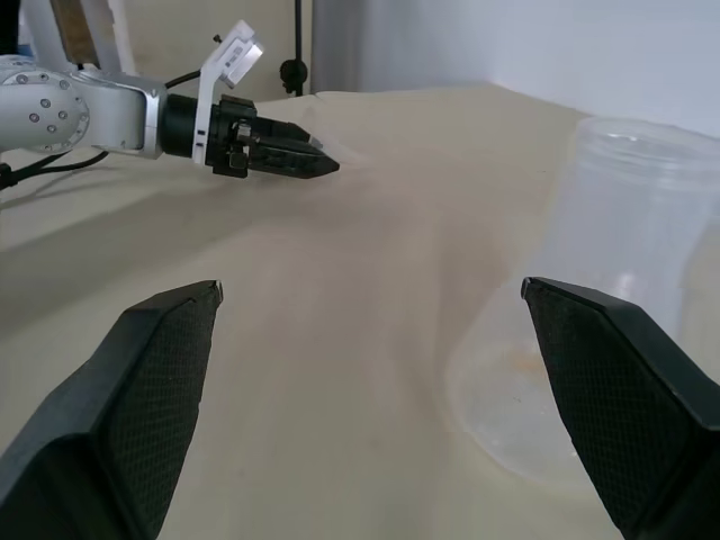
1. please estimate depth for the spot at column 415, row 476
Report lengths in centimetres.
About 17.6 cm.
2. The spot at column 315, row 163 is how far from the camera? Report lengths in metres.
About 0.352 m.
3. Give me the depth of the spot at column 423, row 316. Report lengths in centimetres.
About 25.4 cm.
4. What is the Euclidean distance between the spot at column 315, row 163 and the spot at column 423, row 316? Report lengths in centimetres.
About 16.4 cm.
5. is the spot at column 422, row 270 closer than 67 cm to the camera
Yes.
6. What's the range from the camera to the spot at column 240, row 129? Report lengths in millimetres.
About 327 mm.
